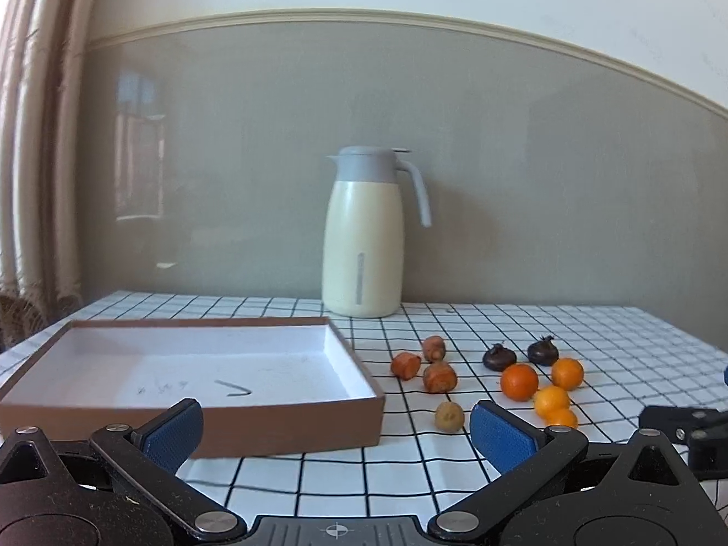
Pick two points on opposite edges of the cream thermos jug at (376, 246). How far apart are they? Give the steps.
True size: about 26.7 cm
Opposite edges: (372, 316), (382, 148)
Size in pixels = sqrt((382 - 372)^2 + (316 - 148)^2) = 168 px
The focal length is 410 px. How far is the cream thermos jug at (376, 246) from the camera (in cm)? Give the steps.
Depth = focal length * true size / size in pixels = 410 * 26.7 / 168 = 65.2 cm
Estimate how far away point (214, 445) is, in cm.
29.2
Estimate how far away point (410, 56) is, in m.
0.676
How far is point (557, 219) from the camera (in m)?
0.746
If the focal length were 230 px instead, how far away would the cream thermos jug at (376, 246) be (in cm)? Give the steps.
Depth = focal length * true size / size in pixels = 230 * 26.7 / 168 = 36.6 cm
